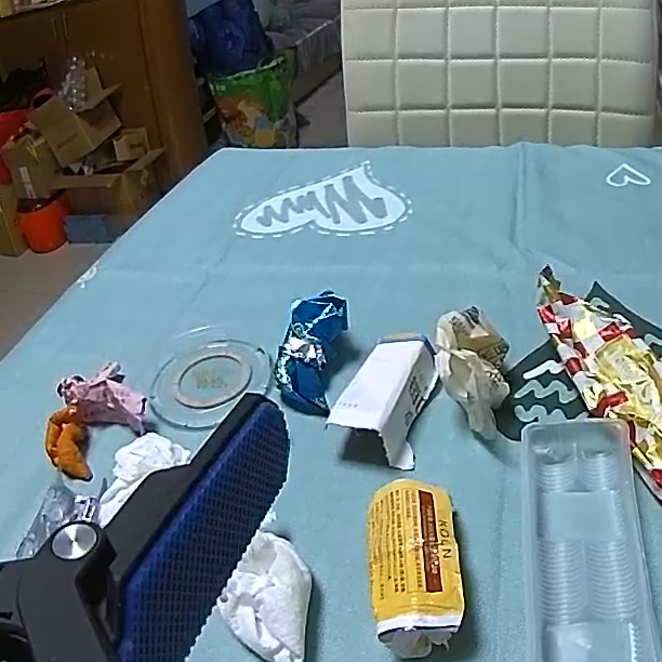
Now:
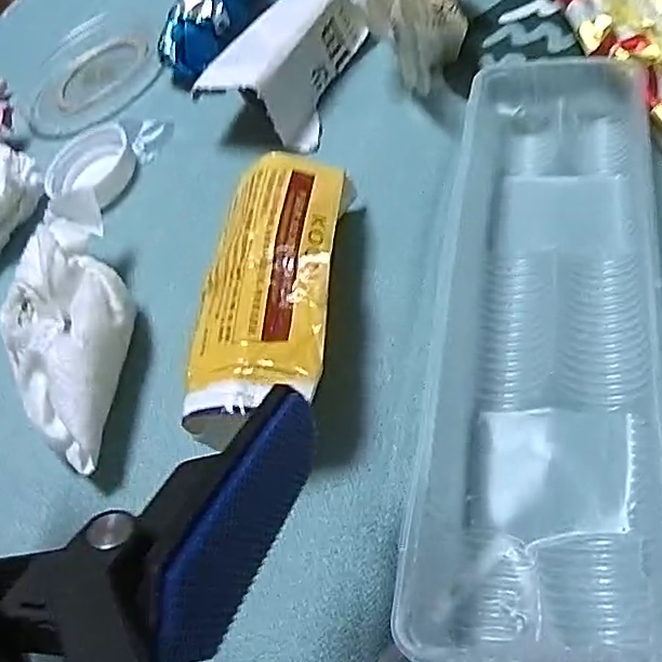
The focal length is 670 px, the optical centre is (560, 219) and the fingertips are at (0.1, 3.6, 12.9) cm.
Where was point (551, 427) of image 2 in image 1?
[587, 632]
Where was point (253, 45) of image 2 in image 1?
[364, 395]
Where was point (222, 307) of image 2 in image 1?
[391, 572]
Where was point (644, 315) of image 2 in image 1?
[635, 571]
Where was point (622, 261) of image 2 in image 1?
[619, 541]
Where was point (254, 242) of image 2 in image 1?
[406, 535]
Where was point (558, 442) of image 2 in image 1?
[592, 640]
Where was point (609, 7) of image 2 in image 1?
[598, 369]
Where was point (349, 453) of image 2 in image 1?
[472, 652]
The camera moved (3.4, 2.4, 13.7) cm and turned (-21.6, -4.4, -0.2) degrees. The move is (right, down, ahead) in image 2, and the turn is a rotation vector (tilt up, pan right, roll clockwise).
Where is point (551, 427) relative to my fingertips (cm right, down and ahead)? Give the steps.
Same point in image 1: (587, 632)
Lens distortion: too large to triangulate
Estimated depth: about 15.1 cm
Right of the camera: about -0.2 cm
Down from the camera: about 4.9 cm
Offset = (right, down, depth) - fingertips = (-0.2, 4.9, 15.1) - (0.1, 3.6, 12.9) = (-0.3, 1.3, 2.2) cm
Would the fingertips close on that exact spot? no
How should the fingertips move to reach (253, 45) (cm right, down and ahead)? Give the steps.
Same point in image 1: (364, 395)
Lens distortion: too large to triangulate
Estimated depth: about 21.9 cm
Right of the camera: about -11.1 cm
Down from the camera: about -6.3 cm
Offset = (right, down, depth) - fingertips = (-11.1, -6.3, 21.9) - (0.1, 3.6, 12.9) = (-11.2, -9.9, 9.0) cm
Would the fingertips close on that exact spot? no
